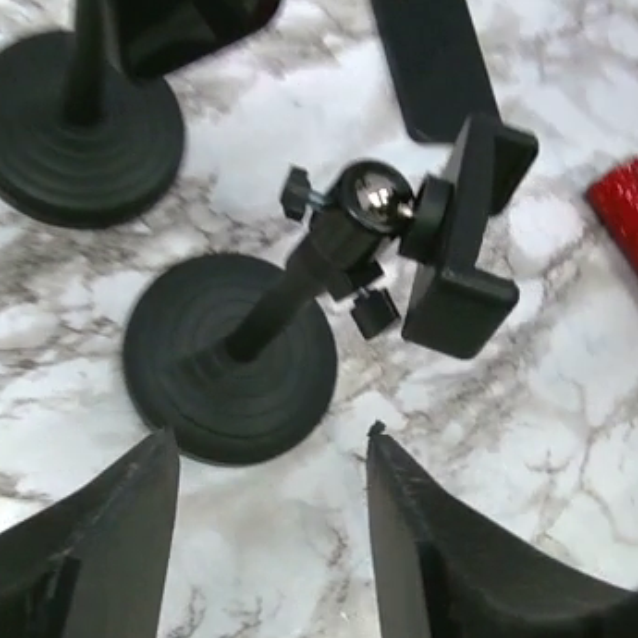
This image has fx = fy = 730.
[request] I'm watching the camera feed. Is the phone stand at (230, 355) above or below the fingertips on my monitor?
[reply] The phone stand at (230, 355) appears above the fingertips in the picture.
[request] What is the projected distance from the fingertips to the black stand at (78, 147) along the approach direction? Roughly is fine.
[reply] 24 cm along the approach axis.
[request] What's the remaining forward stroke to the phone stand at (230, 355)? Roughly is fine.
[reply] About 15 cm.
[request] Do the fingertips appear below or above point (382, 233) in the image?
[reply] In the image, the fingertips are below point (382, 233).
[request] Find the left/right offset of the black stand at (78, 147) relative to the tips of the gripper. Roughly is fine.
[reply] Roughly 11 cm left for the black stand at (78, 147).
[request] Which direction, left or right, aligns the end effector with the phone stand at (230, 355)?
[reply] I'd say left.
